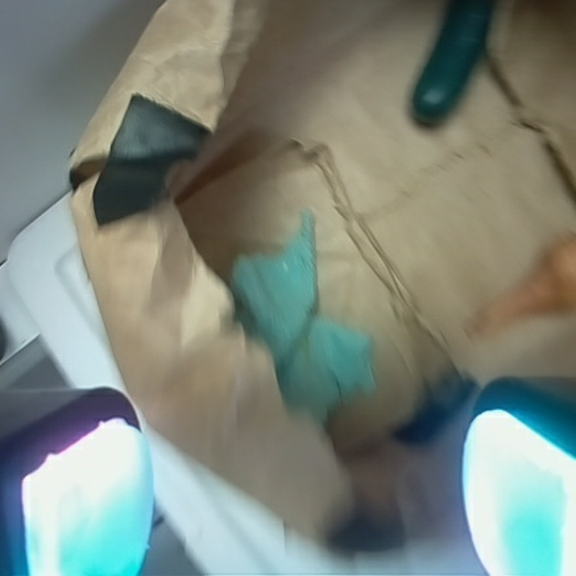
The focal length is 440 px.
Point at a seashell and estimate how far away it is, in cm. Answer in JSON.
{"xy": [547, 284], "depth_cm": 19.7}
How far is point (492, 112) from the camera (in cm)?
20.9
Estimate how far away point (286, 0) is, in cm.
18.4
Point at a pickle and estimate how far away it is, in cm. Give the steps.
Position in the image: (452, 53)
Opposite edges: (434, 47), (478, 65)
Size in the image = √((478 − 434)² + (65 − 47)²) = 48 px
Physical size ≈ 2.2 cm
Distance = focal length × physical size / size in the image = 440 × 2.2 / 48 = 20.2 cm
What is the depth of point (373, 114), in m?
0.21
